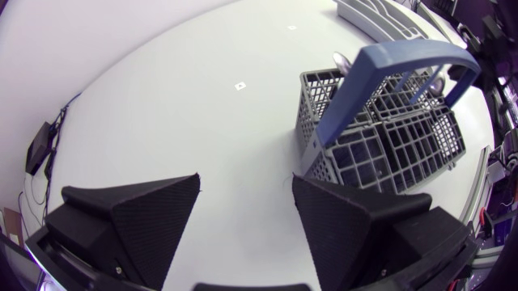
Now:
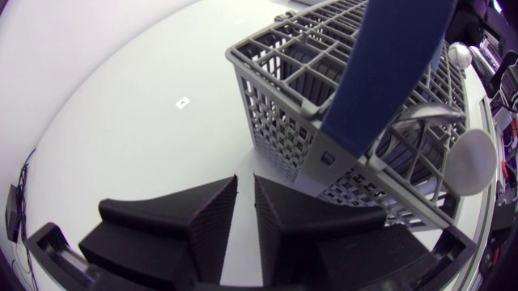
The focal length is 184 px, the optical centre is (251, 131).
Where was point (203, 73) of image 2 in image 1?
[258, 67]
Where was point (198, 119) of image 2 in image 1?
[250, 101]
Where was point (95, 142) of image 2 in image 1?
[158, 99]
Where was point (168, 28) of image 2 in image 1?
[230, 16]
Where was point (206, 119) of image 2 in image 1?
[256, 102]
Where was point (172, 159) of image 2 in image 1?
[227, 124]
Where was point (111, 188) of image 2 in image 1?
[169, 136]
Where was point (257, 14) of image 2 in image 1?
[308, 24]
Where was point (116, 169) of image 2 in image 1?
[176, 123]
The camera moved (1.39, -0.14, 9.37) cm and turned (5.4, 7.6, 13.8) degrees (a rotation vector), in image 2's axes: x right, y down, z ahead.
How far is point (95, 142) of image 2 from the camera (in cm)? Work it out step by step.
Match in image 1: (158, 99)
Lens distortion: too large to triangulate
Depth ≈ 22.6 cm
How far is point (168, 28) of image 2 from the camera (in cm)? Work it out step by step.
Match in image 1: (230, 16)
Lens distortion: too large to triangulate
Depth ≈ 38.0 cm
